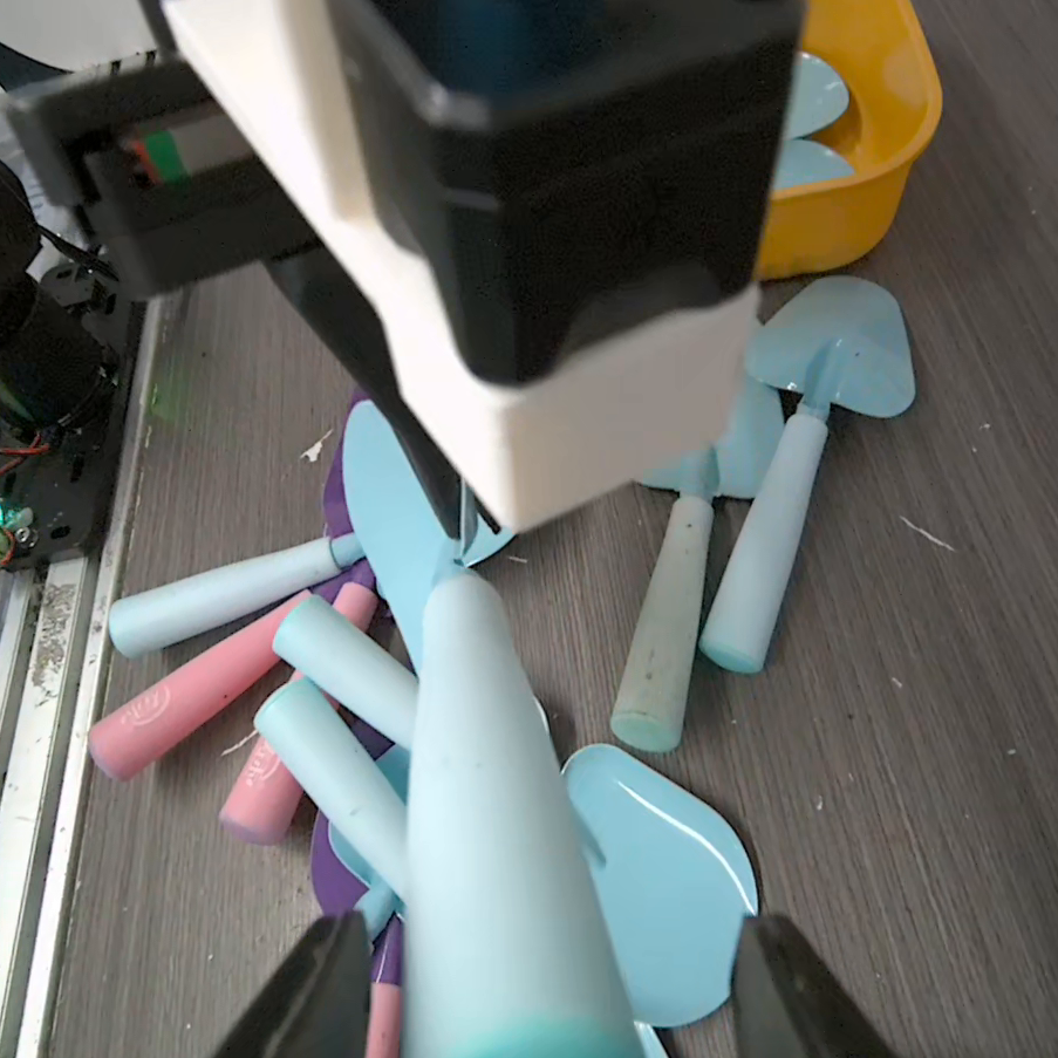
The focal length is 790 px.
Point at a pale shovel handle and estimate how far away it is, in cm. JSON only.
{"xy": [656, 675], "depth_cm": 28.3}
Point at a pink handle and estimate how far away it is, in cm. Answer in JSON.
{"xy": [266, 797], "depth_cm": 29.6}
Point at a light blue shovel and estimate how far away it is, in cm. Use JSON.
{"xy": [828, 347], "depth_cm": 33.9}
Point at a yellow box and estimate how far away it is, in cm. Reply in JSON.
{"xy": [828, 220], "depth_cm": 35.3}
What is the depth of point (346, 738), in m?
0.292
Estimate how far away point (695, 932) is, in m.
0.272
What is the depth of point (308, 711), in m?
0.291
